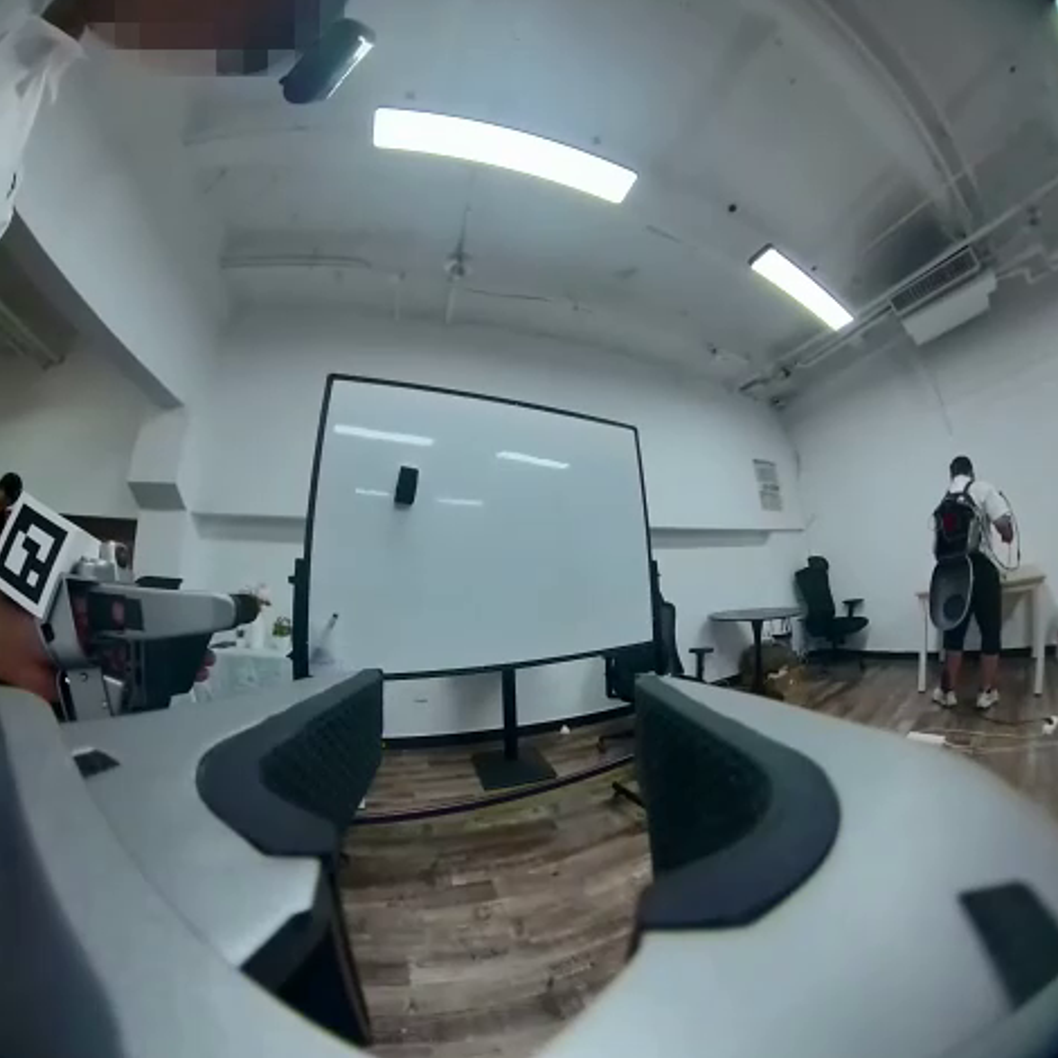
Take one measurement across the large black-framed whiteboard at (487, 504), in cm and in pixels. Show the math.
Actual span ≈ 91.0 cm
Opposite edges: (469, 671), (499, 398)
Span in the image = sqrt((499 - 469)^2 + (671 - 398)^2) = 275 px
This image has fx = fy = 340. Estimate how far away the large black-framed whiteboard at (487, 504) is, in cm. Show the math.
Depth = focal length * actual span / span in the image = 340 * 91.0 / 275 = 112.5 cm
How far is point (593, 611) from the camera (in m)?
1.150
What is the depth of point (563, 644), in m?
1.076
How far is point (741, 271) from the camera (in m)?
2.134
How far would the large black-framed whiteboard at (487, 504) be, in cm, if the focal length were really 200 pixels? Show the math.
Depth = focal length * actual span / span in the image = 200 * 91.0 / 275 = 66.2 cm
